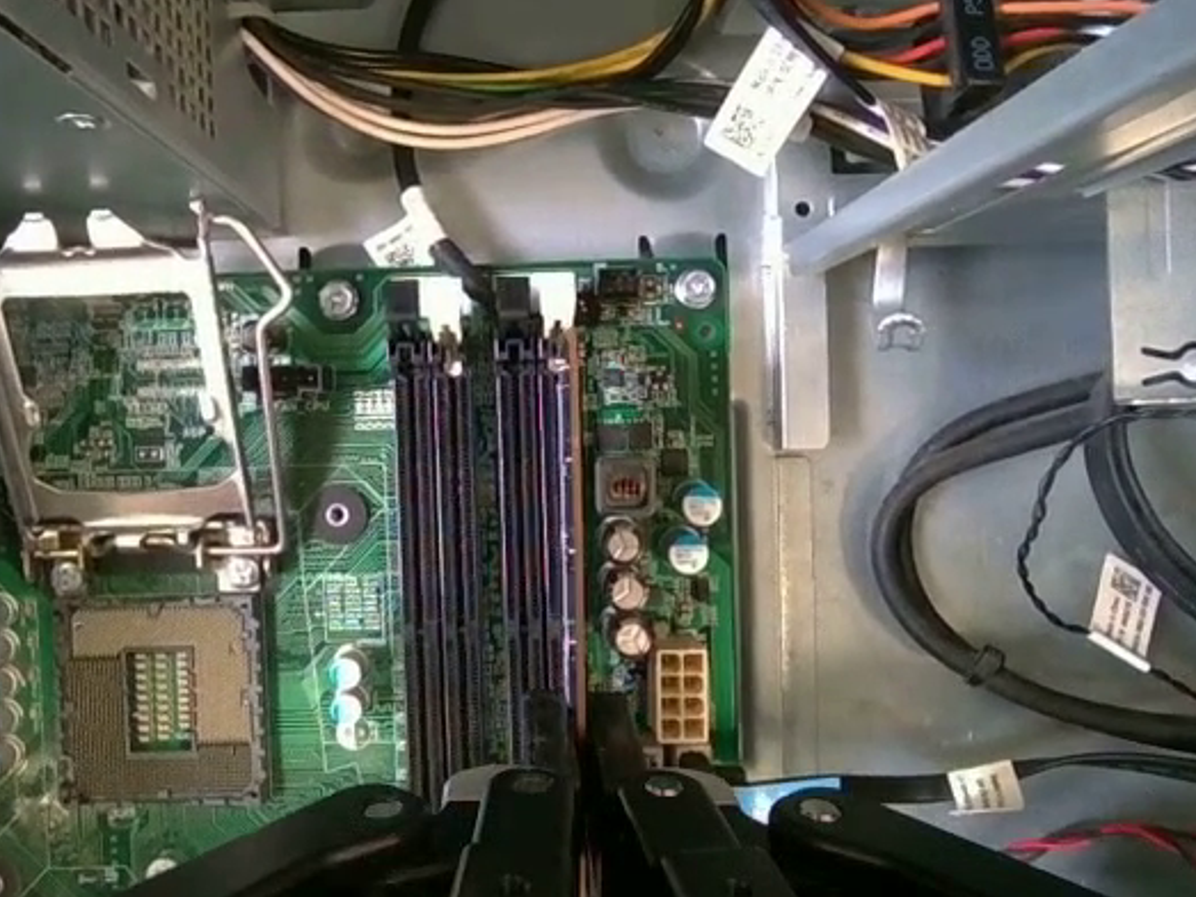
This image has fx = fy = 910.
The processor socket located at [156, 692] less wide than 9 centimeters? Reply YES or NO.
YES
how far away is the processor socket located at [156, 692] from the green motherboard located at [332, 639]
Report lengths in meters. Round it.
About 0.04 meters, straight-line.
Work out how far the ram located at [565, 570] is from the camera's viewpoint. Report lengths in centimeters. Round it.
Maybe 18 centimeters.
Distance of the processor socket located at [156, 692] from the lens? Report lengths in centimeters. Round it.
Approximately 18 centimeters.
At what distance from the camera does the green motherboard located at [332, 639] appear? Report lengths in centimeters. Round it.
It's roughly 19 centimeters from the lens.
